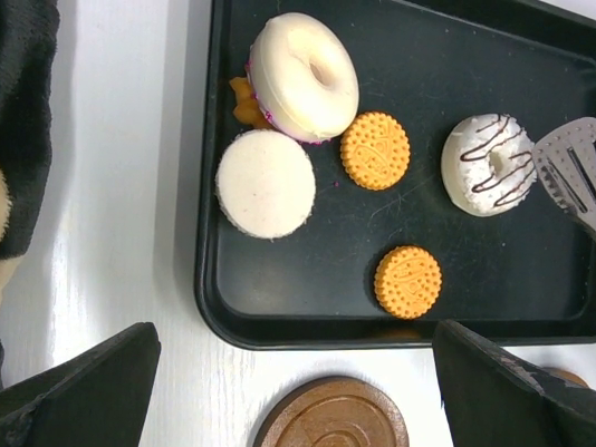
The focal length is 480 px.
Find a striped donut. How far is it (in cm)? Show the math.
Position in the image: (487, 165)
Edges: (482, 115), (493, 215)
Apparent size = sqrt((493 - 482)**2 + (215 - 115)**2) = 101 px
Physical size ~ 6.6 cm
Distance = focal length * physical size / apparent size = 480 * 6.6 / 101 = 31.4 cm
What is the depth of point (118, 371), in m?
0.115
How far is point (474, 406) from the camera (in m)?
0.115
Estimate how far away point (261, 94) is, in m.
0.244
